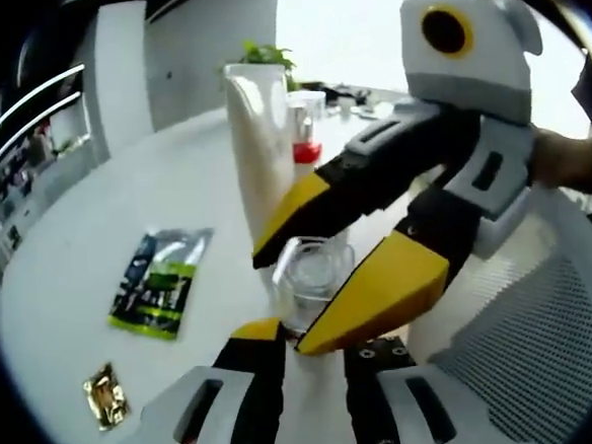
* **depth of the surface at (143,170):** 19 inches
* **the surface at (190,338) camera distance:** 6 inches
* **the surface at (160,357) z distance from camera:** 6 inches
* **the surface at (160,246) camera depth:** 10 inches
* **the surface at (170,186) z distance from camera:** 16 inches
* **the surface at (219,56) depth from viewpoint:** 72 inches
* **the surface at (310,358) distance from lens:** 6 inches
